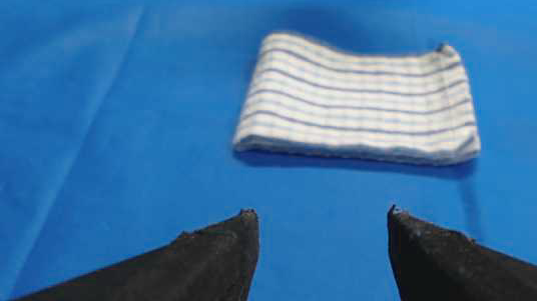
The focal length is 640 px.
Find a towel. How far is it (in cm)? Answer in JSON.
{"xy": [322, 100], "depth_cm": 50.3}
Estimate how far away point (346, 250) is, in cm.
40.7
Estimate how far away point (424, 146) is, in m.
0.464
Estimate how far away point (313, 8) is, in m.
0.630
